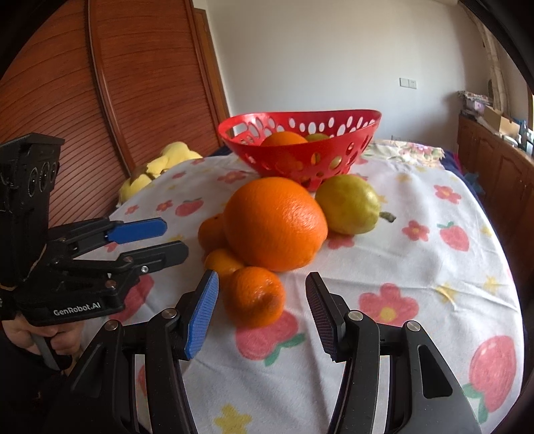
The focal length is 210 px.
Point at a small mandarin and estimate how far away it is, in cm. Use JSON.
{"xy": [255, 297], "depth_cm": 12.7}
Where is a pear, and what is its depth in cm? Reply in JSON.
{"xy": [347, 204], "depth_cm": 17.1}
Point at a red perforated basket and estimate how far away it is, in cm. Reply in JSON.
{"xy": [350, 147], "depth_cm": 20.6}
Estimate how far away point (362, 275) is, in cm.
16.0
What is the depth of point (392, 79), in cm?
123.6
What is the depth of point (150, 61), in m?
0.679
